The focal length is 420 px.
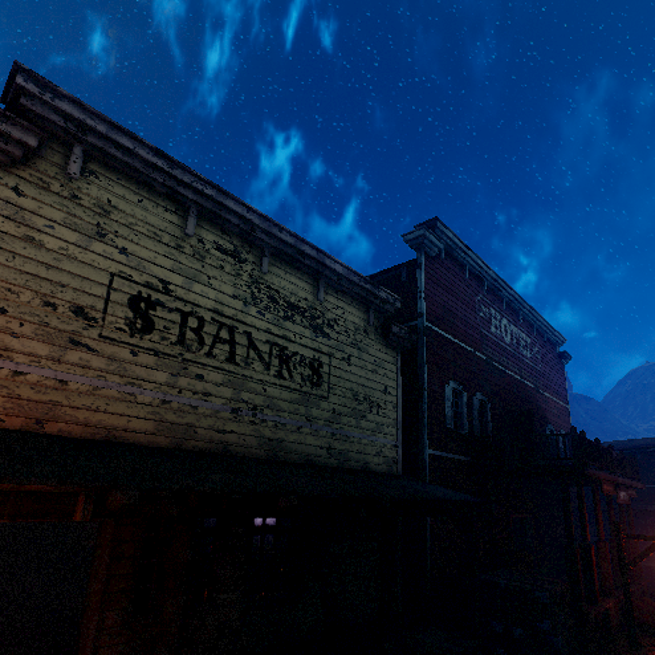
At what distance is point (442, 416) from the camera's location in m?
13.3

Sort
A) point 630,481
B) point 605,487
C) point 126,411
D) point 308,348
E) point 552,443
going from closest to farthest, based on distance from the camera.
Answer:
point 126,411 → point 308,348 → point 605,487 → point 630,481 → point 552,443

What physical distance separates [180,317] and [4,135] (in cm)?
325

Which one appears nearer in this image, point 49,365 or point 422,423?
point 49,365

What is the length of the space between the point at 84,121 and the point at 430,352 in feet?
34.9

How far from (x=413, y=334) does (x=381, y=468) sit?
387cm

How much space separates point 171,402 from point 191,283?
2119 mm

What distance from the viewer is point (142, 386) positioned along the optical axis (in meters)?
6.28

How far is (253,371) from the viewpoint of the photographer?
797 centimetres

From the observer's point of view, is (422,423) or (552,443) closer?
(422,423)

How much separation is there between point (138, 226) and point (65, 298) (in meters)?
1.75

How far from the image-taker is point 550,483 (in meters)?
18.7

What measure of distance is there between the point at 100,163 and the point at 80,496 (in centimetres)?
522

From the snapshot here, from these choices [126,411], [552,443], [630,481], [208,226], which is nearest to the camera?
[126,411]

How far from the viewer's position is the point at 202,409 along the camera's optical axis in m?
6.95

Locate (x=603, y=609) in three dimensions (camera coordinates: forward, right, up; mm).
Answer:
(11965, 7947, -8135)

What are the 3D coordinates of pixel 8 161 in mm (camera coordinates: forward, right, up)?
(5558, -4179, 2160)

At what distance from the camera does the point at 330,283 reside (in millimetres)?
10128

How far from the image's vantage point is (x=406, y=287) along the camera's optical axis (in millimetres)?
14410

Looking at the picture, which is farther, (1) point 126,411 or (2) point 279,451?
(2) point 279,451

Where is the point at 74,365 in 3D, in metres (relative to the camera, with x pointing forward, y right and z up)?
(5.65, -3.48, -0.53)

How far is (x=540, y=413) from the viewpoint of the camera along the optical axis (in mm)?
20452

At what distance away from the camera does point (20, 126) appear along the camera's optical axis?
18.3 ft
